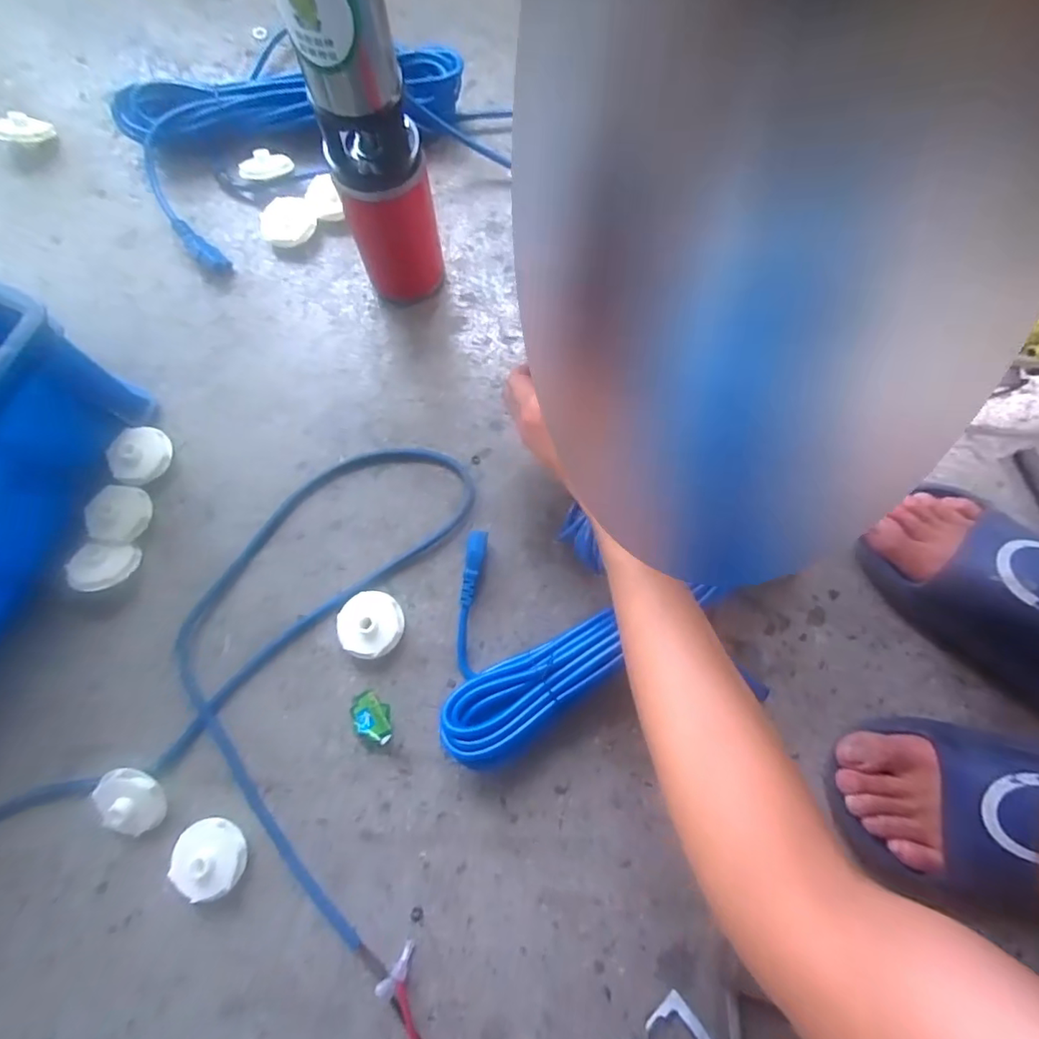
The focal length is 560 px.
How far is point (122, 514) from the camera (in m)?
0.478
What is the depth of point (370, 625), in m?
0.461
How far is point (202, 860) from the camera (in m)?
0.409
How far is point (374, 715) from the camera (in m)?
0.447
